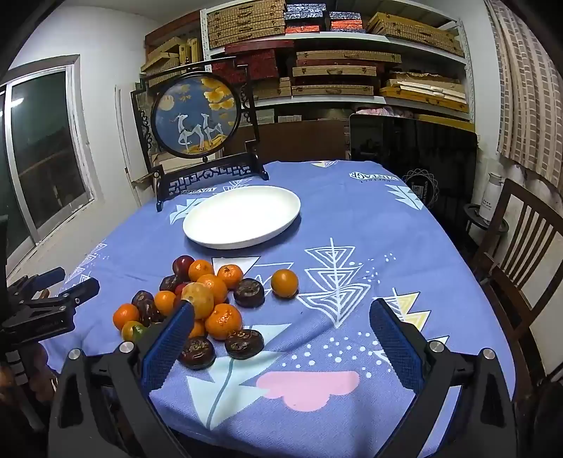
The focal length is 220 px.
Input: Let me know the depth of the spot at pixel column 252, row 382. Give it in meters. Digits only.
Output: 0.18
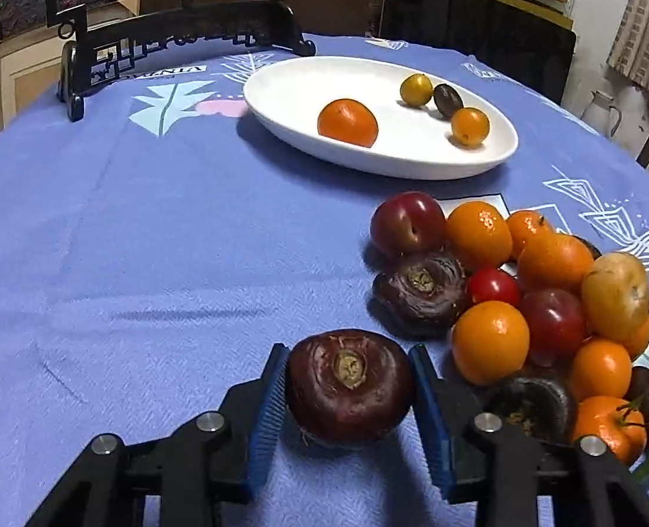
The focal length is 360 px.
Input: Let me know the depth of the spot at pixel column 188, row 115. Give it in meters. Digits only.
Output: 0.32
